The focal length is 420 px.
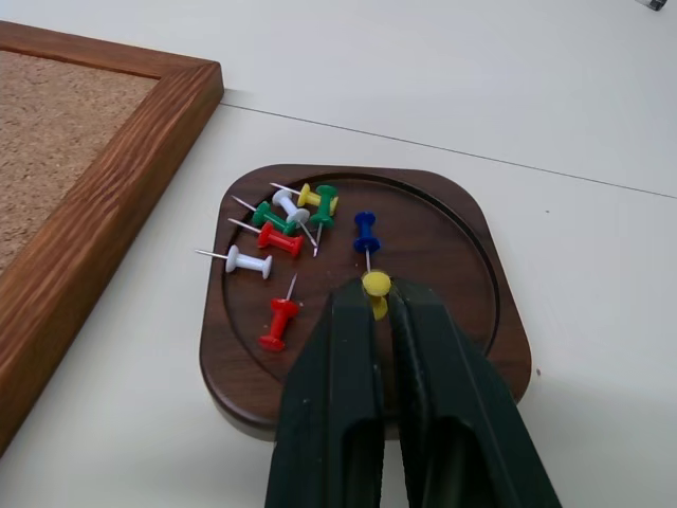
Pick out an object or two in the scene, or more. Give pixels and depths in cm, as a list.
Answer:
- yellow pin (374,284): 10.7 cm
- tray (465,254): 14.9 cm

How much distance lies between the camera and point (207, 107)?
18.3cm

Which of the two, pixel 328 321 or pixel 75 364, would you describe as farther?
pixel 75 364

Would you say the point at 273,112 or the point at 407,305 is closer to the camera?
the point at 407,305

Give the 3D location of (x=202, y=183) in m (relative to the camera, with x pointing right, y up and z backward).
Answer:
(-0.051, 0.028, -0.162)

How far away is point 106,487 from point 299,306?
66mm

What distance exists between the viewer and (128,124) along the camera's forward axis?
16.0 centimetres

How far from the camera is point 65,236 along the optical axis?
0.419 feet

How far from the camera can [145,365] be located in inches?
4.58

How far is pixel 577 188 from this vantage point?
186mm

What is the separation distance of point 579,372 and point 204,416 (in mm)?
115

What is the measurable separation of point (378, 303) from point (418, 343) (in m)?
0.041

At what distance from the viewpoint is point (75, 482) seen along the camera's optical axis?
9.7cm

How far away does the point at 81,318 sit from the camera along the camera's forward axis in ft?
0.401

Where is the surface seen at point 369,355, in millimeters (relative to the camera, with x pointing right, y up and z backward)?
(6, -16, -66)

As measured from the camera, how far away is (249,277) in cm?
13.3

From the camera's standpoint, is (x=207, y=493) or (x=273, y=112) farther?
(x=273, y=112)

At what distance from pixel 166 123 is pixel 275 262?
2.96 inches
